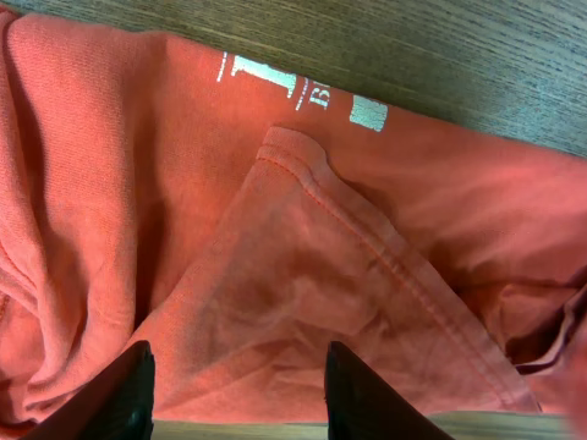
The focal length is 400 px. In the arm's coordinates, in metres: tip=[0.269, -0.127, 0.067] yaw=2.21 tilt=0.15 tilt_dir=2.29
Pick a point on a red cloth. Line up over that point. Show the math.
Red cloth: at (199, 205)
Where the gripper would land: (217, 248)
Gap right in the picture ≈ -0.005 m
Gap up in the picture ≈ 0.011 m
Picture right, in the arm's axes = (cos(yaw), sin(yaw)) = (cos(2.21), sin(2.21)) = (-0.597, 0.803)
Picture up, in the arm's axes = (-sin(yaw), cos(yaw)) = (-0.803, -0.597)
Move = gap right * picture right + gap up * picture up = -0.005 * (-0.597, 0.803) + 0.011 * (-0.803, -0.597) = (-0.006, -0.011) m
New position = tip + move = (0.269, -0.127) + (-0.006, -0.011) = (0.263, -0.138) m
Distance to move = sqrt((-0.006)^2 + (-0.011)^2) = 0.013 m
Already lined up (within 0.02 m)? 0.013 < 0.02, so yes
